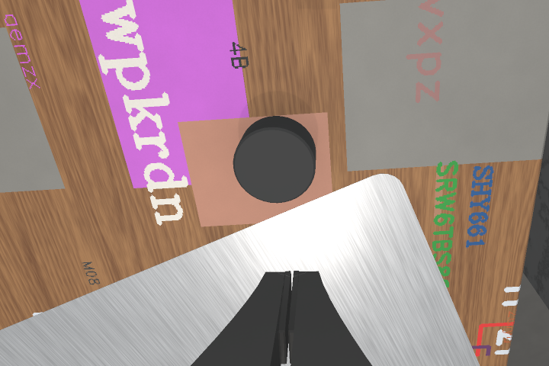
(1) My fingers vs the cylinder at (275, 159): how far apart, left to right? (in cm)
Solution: Left by 1.5 cm.
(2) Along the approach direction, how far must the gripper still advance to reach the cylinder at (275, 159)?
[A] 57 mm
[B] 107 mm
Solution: [B] 107 mm
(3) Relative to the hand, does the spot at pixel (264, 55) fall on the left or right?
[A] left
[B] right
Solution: [A] left
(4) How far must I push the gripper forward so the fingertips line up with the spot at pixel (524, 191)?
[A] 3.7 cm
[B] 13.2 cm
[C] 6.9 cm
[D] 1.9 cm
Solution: [B] 13.2 cm
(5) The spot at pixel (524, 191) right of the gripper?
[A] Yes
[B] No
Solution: [A] Yes
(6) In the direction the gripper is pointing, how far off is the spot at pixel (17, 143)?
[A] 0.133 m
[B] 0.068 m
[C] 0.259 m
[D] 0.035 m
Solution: [A] 0.133 m
